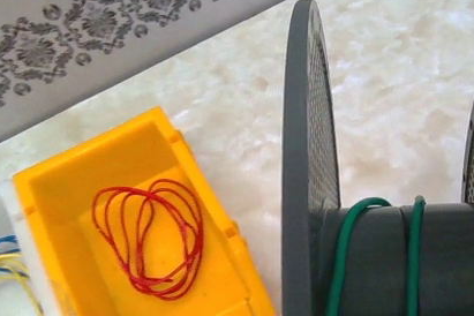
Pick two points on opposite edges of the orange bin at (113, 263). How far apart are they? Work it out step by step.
Physical size ≈ 12.2 cm
Opposite edges: (54, 292), (223, 211)
Apparent size = √((223 − 54)² + (292 − 211)²) = 187 px
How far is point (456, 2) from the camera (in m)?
0.500
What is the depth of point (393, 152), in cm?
42.4
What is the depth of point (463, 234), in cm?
12.1
